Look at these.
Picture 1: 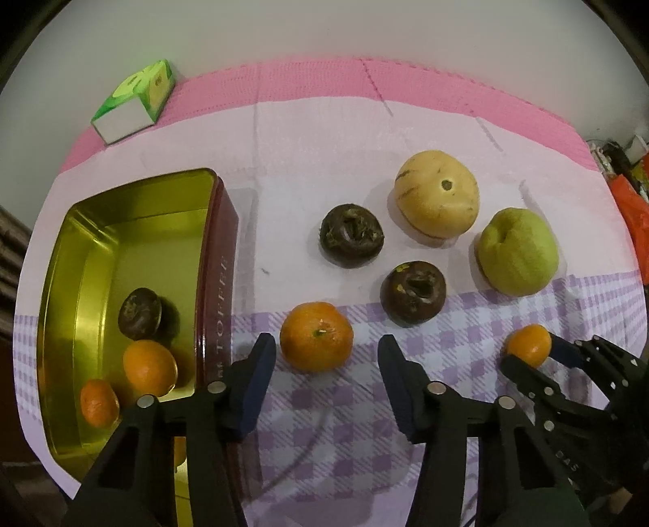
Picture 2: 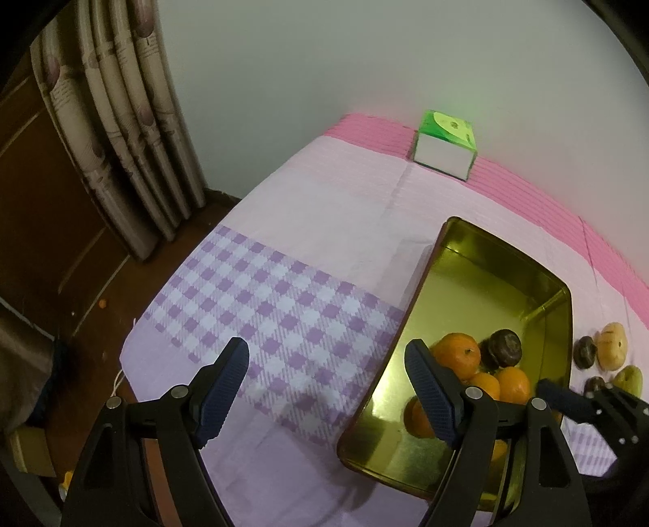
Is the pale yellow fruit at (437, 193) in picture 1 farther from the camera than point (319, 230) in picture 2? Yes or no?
no
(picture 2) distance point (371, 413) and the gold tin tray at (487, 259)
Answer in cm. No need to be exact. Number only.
20
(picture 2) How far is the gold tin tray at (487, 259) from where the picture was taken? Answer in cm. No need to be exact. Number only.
23
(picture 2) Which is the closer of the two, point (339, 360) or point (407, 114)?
point (339, 360)
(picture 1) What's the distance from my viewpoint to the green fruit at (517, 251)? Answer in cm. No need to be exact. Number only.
13
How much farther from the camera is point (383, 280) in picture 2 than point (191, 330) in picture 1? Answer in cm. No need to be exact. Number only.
8
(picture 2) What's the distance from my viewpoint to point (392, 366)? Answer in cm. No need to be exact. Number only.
19
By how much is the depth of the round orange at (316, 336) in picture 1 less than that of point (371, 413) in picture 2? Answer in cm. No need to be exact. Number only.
5
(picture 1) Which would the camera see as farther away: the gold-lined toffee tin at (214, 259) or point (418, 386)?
gold-lined toffee tin at (214, 259)
